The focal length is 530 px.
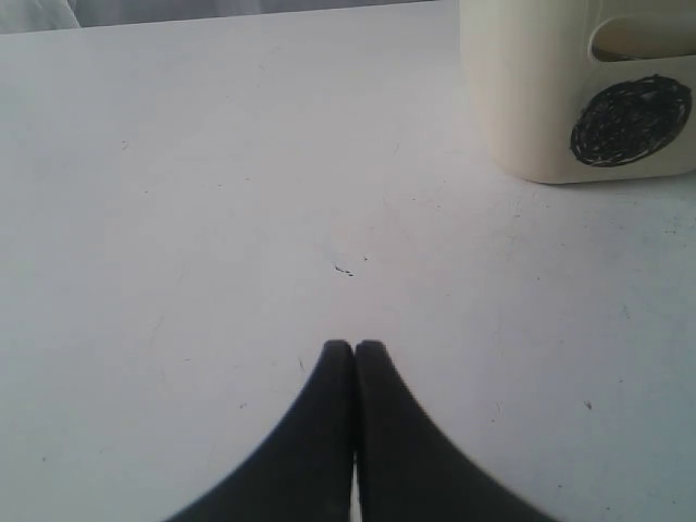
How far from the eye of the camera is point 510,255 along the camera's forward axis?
0.334m

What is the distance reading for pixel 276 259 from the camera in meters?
0.349

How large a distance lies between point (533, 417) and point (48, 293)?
297 mm

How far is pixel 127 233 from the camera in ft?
1.255

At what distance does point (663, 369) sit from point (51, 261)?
375 mm

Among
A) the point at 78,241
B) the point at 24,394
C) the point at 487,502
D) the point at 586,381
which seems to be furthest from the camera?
the point at 78,241

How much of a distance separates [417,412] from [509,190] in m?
0.319

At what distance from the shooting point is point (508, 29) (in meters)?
0.315

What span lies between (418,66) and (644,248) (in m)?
0.289

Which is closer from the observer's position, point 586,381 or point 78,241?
point 586,381

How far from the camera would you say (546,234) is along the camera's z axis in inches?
13.54

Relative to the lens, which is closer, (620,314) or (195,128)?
(620,314)

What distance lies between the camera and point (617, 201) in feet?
1.186

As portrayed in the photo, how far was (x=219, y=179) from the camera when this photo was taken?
0.421 metres

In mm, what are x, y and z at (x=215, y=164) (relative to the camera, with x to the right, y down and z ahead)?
(-107, -59, 438)

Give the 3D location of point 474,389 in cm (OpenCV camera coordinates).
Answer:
(6.3, 7.6, 26.7)

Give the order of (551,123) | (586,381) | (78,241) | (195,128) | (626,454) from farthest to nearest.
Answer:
(195,128) > (78,241) > (551,123) > (586,381) > (626,454)

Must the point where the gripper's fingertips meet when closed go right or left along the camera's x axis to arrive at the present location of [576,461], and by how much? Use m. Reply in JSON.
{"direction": "right", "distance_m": 0.099}

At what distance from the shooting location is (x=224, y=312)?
319mm

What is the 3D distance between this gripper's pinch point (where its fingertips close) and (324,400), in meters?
0.032

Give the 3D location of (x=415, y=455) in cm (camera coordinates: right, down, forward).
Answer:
(0.9, 3.0, 7.4)

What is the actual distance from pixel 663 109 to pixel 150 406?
0.334m

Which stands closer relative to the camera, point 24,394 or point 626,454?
point 626,454

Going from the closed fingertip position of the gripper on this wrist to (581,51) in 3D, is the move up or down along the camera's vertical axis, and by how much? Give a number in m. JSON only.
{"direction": "up", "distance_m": 0.133}

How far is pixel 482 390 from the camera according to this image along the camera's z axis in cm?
26.6

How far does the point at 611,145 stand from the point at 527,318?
13.0cm

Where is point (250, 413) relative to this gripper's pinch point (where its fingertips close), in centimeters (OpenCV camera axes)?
(-5.0, 5.6, 14.8)
